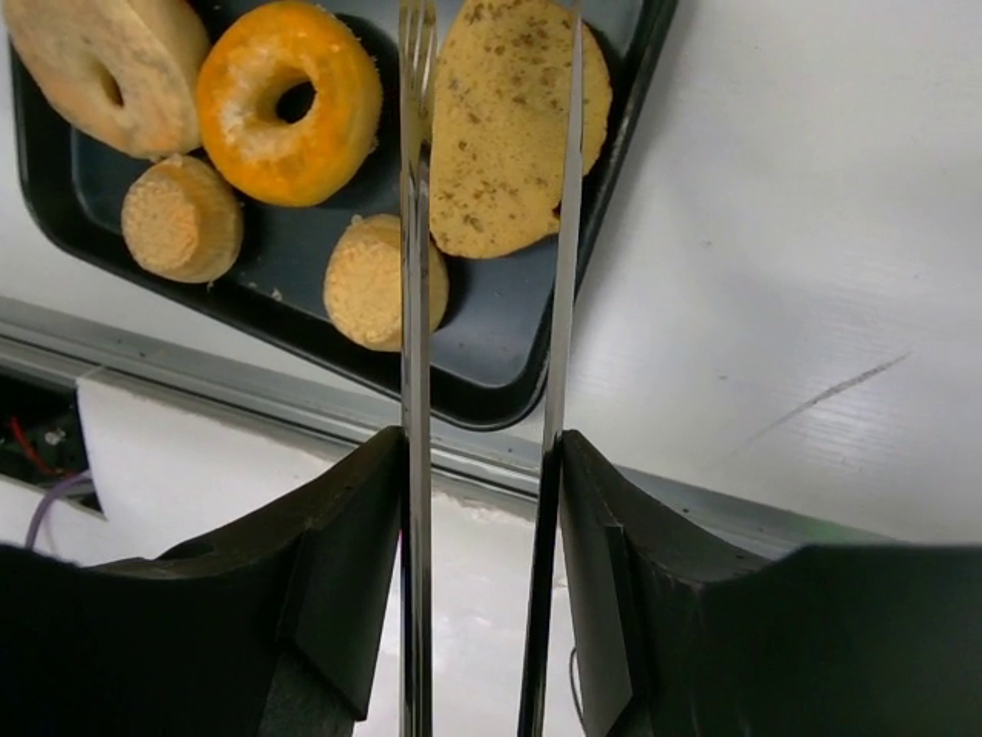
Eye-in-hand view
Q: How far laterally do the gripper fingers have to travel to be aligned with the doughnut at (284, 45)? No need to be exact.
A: 9 centimetres to the left
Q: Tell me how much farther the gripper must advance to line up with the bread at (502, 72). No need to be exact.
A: 17 centimetres
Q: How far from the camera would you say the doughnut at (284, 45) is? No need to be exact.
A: 26 centimetres
